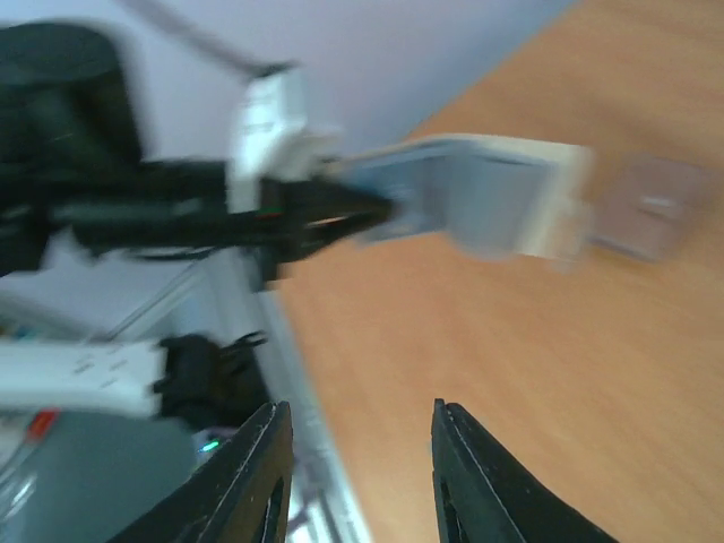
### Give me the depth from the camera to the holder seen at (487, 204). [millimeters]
280 mm

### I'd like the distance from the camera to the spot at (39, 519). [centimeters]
64 cm

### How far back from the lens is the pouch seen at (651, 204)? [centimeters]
42 cm

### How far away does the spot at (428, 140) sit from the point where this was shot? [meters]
0.27 m

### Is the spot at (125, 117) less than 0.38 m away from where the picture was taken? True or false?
True

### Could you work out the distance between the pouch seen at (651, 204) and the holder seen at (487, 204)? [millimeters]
244 mm

